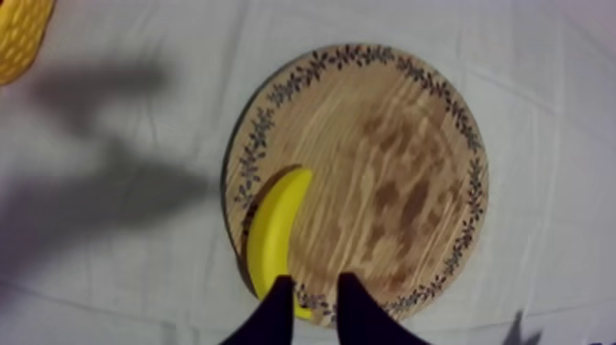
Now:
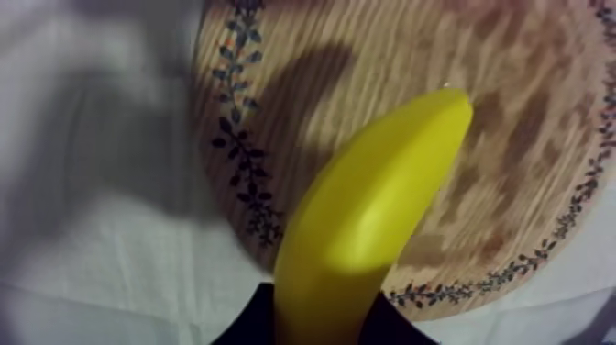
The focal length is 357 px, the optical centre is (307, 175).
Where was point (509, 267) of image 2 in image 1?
[413, 293]
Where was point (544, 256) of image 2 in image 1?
[439, 287]
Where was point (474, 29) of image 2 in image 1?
[379, 146]
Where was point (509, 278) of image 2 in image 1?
[414, 301]
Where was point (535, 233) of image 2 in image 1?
[429, 270]
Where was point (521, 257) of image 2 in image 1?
[420, 286]
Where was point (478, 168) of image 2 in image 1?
[383, 226]
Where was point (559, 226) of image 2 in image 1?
[446, 266]
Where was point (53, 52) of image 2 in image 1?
[139, 128]
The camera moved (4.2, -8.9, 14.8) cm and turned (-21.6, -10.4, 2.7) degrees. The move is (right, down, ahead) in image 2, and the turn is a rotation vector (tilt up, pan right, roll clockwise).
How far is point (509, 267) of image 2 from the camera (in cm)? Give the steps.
Match in image 1: (413, 293)
Lens distortion: too large to triangulate
Depth ≈ 24.2 cm
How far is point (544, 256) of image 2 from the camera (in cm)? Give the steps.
Match in image 1: (439, 287)
Lens distortion: too large to triangulate
Depth ≈ 24.2 cm
